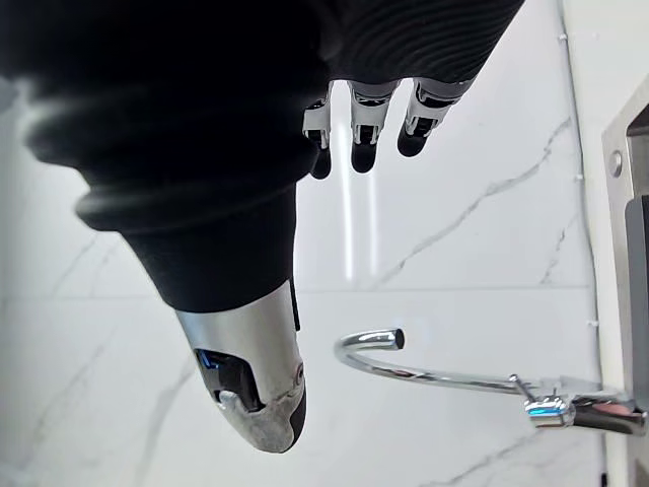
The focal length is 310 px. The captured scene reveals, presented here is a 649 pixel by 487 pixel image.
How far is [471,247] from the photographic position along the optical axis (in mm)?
522

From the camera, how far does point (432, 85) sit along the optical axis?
0.10m

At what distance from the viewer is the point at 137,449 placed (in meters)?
0.81

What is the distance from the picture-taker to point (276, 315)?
0.241 feet

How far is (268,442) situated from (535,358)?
51.6 centimetres

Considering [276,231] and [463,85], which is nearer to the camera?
[276,231]

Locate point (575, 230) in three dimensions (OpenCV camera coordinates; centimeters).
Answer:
(39.2, -3.7, 46.0)

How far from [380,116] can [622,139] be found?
32.8 cm

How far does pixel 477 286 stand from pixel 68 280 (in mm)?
1211

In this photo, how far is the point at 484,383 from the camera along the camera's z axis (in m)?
0.42

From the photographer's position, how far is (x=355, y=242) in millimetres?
610

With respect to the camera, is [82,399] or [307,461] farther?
[82,399]

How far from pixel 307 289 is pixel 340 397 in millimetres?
219

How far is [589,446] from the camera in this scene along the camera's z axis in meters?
0.42

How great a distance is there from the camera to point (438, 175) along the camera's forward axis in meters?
0.56

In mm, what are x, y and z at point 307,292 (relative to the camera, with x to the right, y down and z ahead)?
(-19, 79, 642)

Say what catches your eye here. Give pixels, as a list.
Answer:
- faucet (426, 378)

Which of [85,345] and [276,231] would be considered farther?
[85,345]
